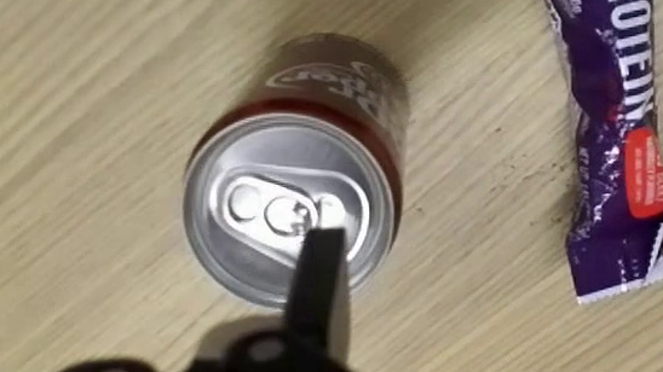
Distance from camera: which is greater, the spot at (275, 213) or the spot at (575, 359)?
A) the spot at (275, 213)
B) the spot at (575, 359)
B)

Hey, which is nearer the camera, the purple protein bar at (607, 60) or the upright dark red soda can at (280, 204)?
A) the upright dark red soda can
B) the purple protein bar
A)

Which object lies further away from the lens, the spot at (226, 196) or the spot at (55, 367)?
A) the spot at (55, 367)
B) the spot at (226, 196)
A)

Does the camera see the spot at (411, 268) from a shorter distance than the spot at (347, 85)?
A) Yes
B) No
B)

